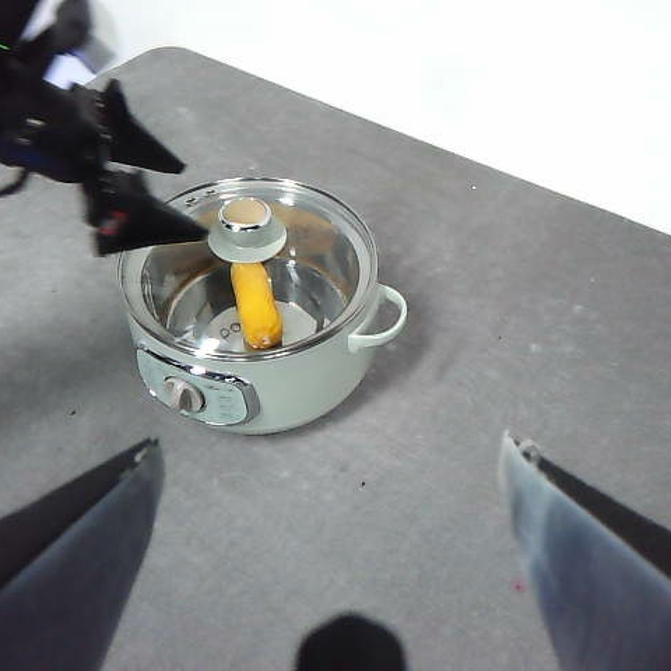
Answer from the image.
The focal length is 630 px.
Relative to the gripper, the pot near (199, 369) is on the left.
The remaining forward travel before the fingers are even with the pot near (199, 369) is 36.5 cm.
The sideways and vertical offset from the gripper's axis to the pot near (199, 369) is 11.9 cm left and 14.6 cm down.
